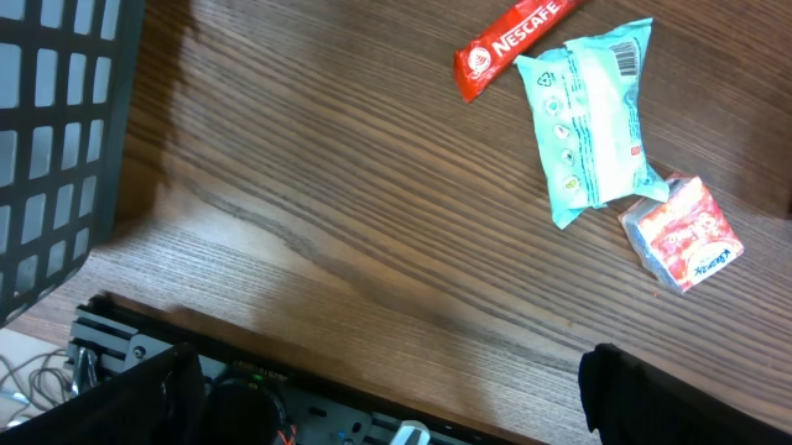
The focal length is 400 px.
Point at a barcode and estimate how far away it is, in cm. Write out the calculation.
Position in the image: (625, 51)
Edge pixels: (621, 43), (634, 74)
Size in the image = √((634 - 621)² + (74 - 43)²) = 34 px
Physical size ≈ 2.1 cm
Depth = focal length · physical size / size in the image = 400 · 2.1 / 34 = 24.7 cm
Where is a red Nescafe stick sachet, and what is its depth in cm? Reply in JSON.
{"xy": [490, 53], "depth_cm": 26.5}
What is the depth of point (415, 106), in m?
0.286
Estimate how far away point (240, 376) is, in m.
0.313
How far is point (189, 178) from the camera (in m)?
0.300
